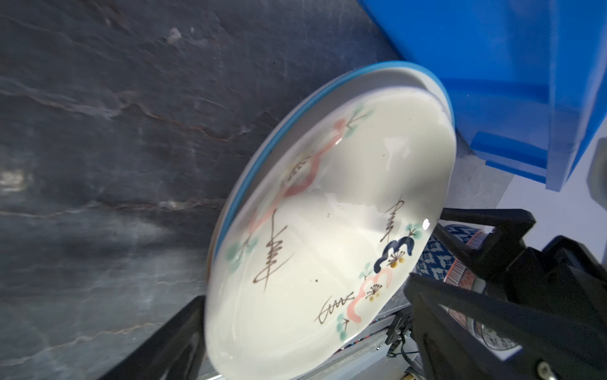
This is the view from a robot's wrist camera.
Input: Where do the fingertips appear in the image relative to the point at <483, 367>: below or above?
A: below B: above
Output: B
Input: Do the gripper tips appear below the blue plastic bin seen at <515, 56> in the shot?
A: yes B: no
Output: A
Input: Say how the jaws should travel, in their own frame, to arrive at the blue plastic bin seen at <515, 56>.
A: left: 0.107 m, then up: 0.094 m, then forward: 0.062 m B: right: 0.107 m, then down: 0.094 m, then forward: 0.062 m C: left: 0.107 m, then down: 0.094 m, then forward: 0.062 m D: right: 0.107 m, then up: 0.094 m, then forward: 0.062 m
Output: D
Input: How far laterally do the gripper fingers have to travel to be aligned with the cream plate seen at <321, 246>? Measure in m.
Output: Right: 0.011 m.
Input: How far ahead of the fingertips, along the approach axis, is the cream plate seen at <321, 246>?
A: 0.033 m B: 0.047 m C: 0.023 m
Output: B
